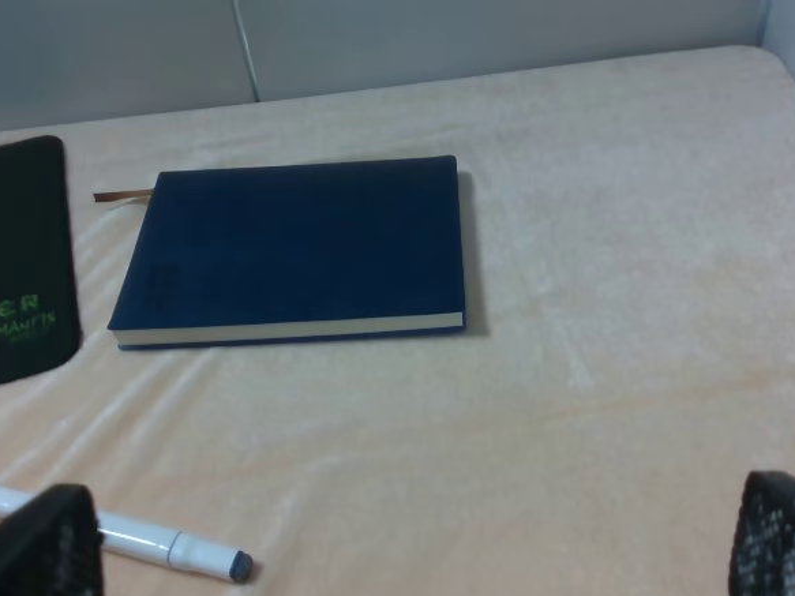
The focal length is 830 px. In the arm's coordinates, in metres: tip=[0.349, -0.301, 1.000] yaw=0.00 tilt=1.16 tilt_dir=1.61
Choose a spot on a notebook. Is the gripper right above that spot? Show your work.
Notebook: pixel (322, 251)
Going straight down, the gripper lands: below the image
Offset right in the image ≈ -0.053 m
Offset up in the image ≈ 0.333 m
Image right, in the arm's axes = (cos(yaw), sin(yaw)) = (cos(0.00), sin(0.00)) = (1.000, 0.000)
Image up, in the arm's axes = (-sin(yaw), cos(yaw)) = (0.000, 1.000)
Move = offset right * image right + offset up * image up = -0.053 * (1.000, 0.000) + 0.333 * (0.000, 1.000) = (-0.053, 0.333) m
New position = tip + move = (0.349, -0.301) + (-0.053, 0.333) = (0.296, 0.032) m
Distance to move = sqrt((-0.053)^2 + 0.333^2) = 0.337 m
Lined up (within 0.02 m)? 0.337 >= 0.02, so no
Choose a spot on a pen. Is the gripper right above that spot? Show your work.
Pen: pixel (173, 548)
Going straight down, the gripper lands: below the image
Offset right in the image ≈ -0.117 m
Offset up in the image ≈ 0.135 m
Image right, in the arm's axes = (cos(yaw), sin(yaw)) = (cos(0.00), sin(0.00)) = (1.000, 0.000)
Image up, in the arm's axes = (-sin(yaw), cos(yaw)) = (0.000, 1.000)
Move = offset right * image right + offset up * image up = -0.117 * (1.000, 0.000) + 0.135 * (0.000, 1.000) = (-0.117, 0.135) m
New position = tip + move = (0.349, -0.301) + (-0.117, 0.135) = (0.232, -0.166) m
Distance to move = sqrt((-0.117)^2 + 0.135^2) = 0.179 m
Lined up (within 0.02 m)? 0.179 >= 0.02, so no
